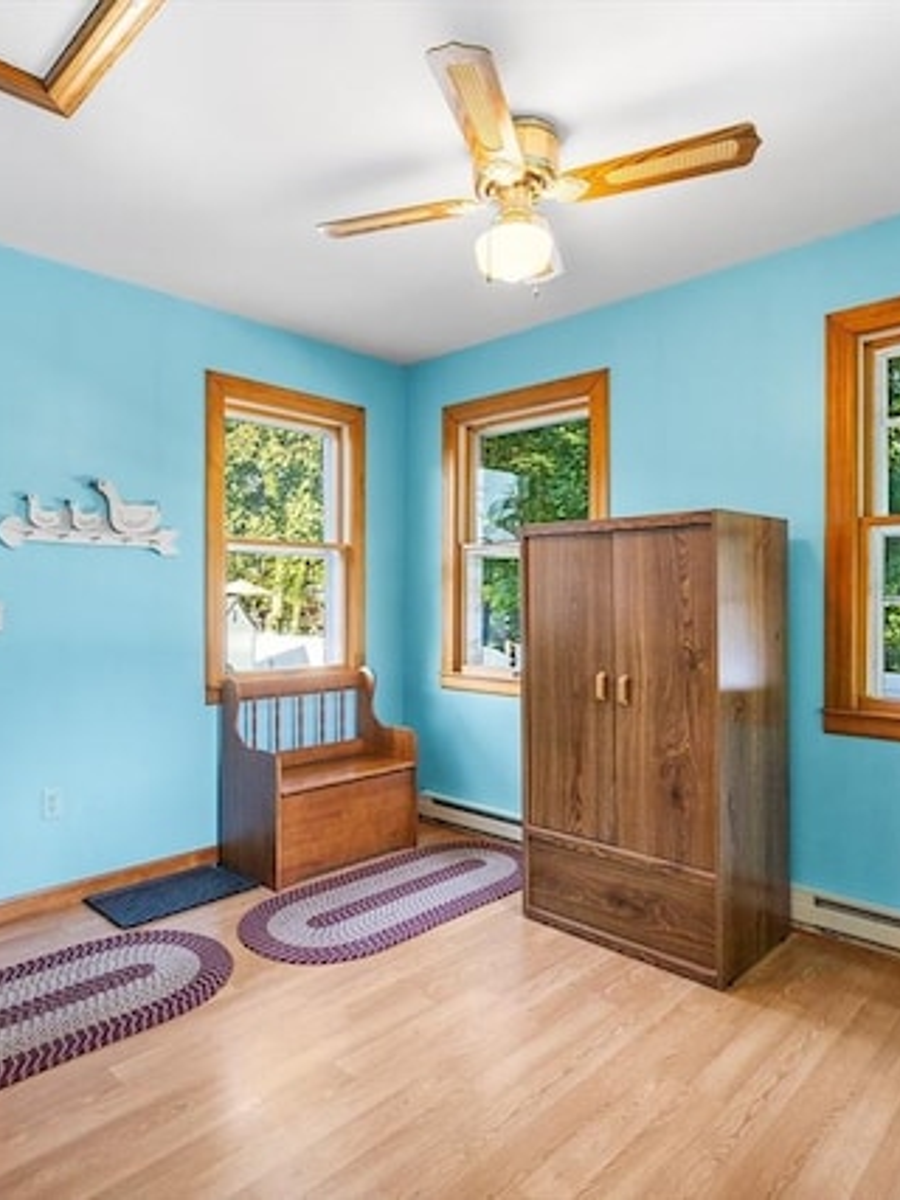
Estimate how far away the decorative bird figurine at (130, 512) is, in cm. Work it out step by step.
Edge pixels: (91, 485), (161, 518)
Physical size ≈ 33.0 cm
Size in the image = √((161 - 91)² + (518 - 485)²) = 77 px
Focal length ≈ 780 px
Distance from the camera = focal length × physical size / size in the image = 780 × 33.0 / 77 = 334.3 cm
